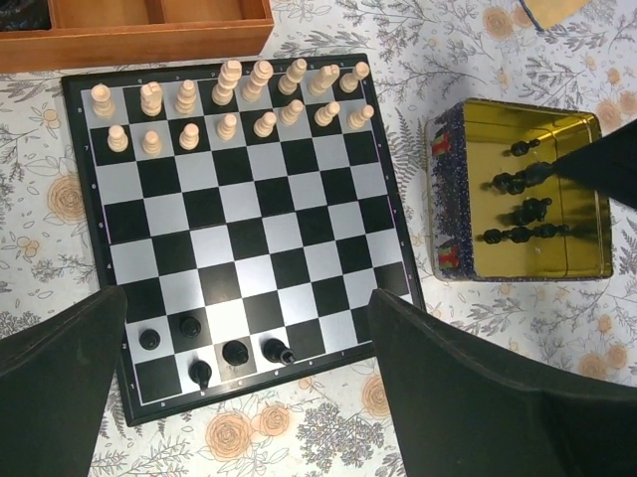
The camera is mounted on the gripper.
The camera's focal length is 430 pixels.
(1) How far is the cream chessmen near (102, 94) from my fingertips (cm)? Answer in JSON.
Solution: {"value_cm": 24.0}
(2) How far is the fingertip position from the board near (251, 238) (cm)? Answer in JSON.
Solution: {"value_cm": 21.8}
